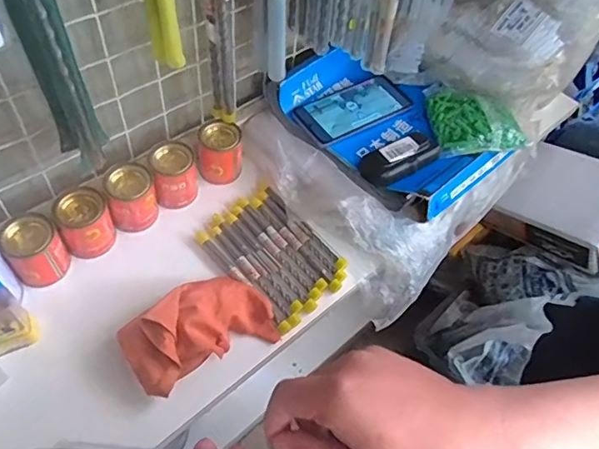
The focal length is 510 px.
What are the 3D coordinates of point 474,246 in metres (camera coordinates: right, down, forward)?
(0.295, 0.037, 0.856)

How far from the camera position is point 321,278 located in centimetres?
60.4

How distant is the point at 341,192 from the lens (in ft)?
2.114

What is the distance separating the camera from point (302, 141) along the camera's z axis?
0.673 metres

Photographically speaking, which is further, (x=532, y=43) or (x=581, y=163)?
(x=581, y=163)

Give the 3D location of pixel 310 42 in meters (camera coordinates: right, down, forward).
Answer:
(0.014, -0.230, 0.628)

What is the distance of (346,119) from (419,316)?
46.8 cm

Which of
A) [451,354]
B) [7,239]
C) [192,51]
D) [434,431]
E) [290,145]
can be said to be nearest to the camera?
[434,431]

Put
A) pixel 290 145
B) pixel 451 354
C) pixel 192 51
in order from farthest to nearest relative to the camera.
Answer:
1. pixel 451 354
2. pixel 290 145
3. pixel 192 51

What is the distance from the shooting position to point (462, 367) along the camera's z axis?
74.1 centimetres

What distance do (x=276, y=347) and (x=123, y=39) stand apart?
0.381 metres

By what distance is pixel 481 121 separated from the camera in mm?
675

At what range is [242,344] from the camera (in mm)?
563

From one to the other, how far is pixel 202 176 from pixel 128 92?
0.480 feet

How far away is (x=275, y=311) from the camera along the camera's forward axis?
0.576 m

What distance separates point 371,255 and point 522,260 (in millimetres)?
299

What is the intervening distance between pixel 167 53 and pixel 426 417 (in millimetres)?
416

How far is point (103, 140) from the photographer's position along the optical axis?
21.31 inches

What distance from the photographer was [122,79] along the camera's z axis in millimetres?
582

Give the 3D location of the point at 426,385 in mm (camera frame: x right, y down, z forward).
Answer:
(78, 98, 315)

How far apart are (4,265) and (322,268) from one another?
1.120 ft

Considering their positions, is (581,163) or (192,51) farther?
(581,163)

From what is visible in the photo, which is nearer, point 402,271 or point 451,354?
point 402,271
